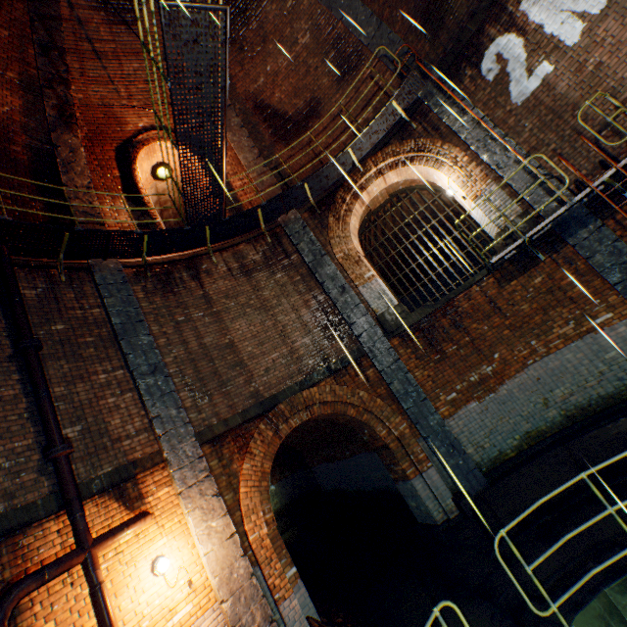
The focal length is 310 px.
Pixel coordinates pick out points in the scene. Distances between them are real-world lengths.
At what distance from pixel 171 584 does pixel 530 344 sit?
900 cm

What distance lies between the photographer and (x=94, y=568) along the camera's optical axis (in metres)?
4.40

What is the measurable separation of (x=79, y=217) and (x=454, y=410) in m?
10.9

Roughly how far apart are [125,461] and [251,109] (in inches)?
430

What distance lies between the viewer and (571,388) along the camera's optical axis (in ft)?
24.3

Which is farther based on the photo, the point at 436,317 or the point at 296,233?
the point at 296,233

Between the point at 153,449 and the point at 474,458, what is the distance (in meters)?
7.41

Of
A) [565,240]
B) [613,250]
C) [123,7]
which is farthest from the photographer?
[123,7]

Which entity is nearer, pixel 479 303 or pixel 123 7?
pixel 479 303

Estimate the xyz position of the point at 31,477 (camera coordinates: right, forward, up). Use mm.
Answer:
(-4324, 4812, -2519)

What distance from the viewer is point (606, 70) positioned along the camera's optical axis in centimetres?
632

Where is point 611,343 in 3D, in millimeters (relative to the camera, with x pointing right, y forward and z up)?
(6706, 7047, -672)

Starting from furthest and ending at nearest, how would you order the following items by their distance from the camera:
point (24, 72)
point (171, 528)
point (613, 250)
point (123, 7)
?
point (123, 7) > point (24, 72) > point (613, 250) > point (171, 528)

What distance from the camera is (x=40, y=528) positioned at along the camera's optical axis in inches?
179

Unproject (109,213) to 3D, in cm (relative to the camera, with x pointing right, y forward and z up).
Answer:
(-571, 877, 281)

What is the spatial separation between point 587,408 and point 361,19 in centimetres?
1199

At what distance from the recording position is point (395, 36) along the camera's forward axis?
8898 mm

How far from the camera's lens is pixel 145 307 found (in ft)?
26.0

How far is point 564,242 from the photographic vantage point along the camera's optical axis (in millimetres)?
7387

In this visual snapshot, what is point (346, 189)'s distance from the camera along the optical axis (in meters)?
10.0

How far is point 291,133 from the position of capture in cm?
1072

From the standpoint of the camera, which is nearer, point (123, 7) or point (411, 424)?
point (411, 424)

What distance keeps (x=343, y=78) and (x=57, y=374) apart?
11.2 m
